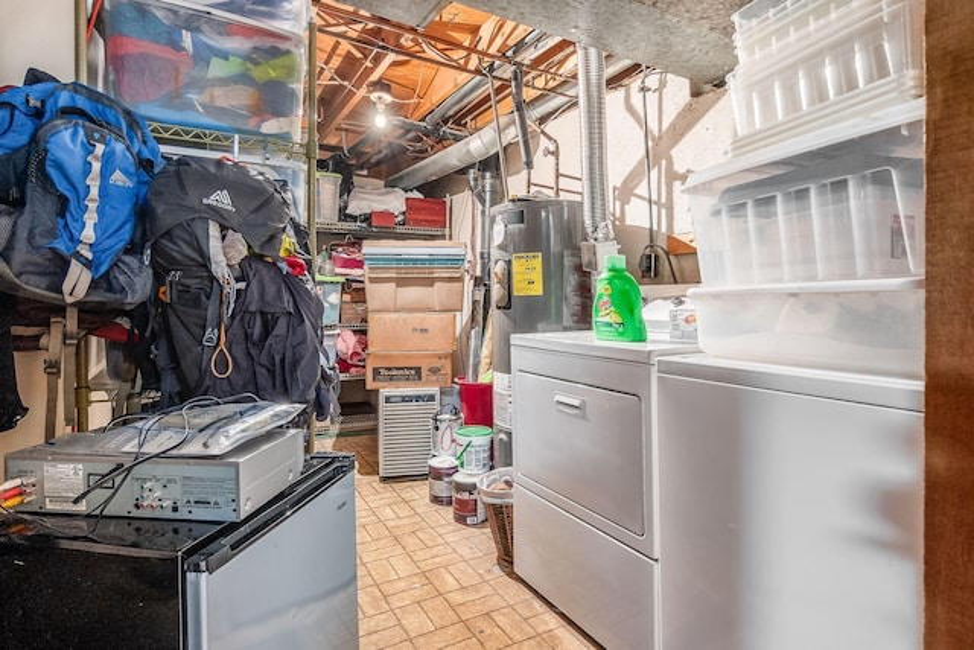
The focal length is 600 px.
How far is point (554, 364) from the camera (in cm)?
182.1
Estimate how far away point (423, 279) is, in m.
3.309
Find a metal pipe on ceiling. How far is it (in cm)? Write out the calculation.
Location: (489, 137)
Endpoints: (391, 186), (629, 61)
Apparent size = sqrt((629 - 391)**2 + (186 - 61)**2) = 269 px
Physical size ~ 155.0 cm
Depth = focal length * physical size / apparent size = 600 * 155.0 / 269 = 345.7 cm
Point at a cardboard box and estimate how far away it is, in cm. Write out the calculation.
Location: (414, 288)
Endpoints: (366, 288), (463, 289)
Apparent size = sqrt((463 - 366)**2 + (289 - 288)**2) = 97 px
Physical size ~ 53.2 cm
Depth = focal length * physical size / apparent size = 600 * 53.2 / 97 = 329.1 cm
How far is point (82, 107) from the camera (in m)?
1.354
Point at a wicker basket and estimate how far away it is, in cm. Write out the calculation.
Location: (499, 513)
Endpoints: (493, 471), (509, 570)
Apparent size = sqrt((509 - 493)**2 + (570 - 471)**2) = 100 px
Physical size ~ 35.8 cm
Depth = focal length * physical size / apparent size = 600 * 35.8 / 100 = 214.8 cm
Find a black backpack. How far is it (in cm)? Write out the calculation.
Location: (229, 288)
Endpoints: (195, 160), (262, 398)
Apparent size = sqrt((262 - 195)**2 + (398 - 160)**2) = 247 px
Physical size ~ 61.2 cm
Depth = focal length * physical size / apparent size = 600 * 61.2 / 247 = 148.7 cm
